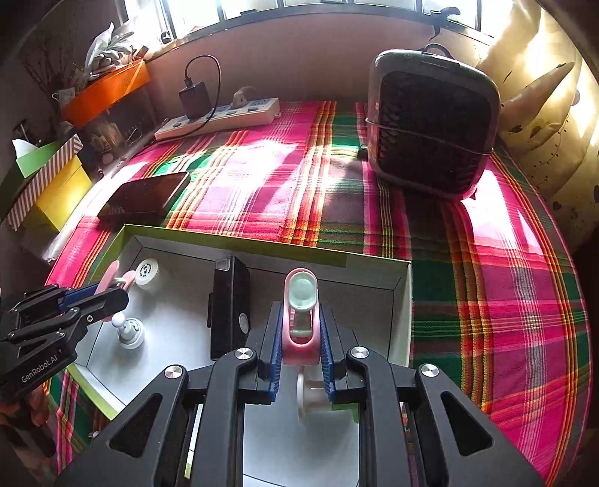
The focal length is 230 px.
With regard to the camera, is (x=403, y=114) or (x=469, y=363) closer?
(x=469, y=363)

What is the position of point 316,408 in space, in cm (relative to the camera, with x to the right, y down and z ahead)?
(0.9, 7.6, 9.2)

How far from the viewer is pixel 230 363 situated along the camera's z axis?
0.237 feet

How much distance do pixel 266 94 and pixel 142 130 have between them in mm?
346

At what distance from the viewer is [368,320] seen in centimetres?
13.8

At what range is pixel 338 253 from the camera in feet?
0.427

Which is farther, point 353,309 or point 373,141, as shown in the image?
point 373,141

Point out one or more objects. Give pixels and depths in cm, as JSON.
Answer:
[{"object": "plaid cloth", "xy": [486, 299], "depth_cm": 13.2}]

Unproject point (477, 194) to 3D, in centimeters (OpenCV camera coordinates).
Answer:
(20.2, -6.4, 19.6)

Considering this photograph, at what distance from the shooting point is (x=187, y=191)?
0.245m

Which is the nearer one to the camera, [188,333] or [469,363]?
[469,363]

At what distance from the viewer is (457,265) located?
6.03 inches

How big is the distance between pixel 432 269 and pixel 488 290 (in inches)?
2.20

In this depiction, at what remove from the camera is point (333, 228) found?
187 mm

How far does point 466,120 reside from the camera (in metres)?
0.120

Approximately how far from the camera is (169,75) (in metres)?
0.394

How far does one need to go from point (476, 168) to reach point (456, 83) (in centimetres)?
7.5

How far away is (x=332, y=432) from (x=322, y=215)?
0.542 feet
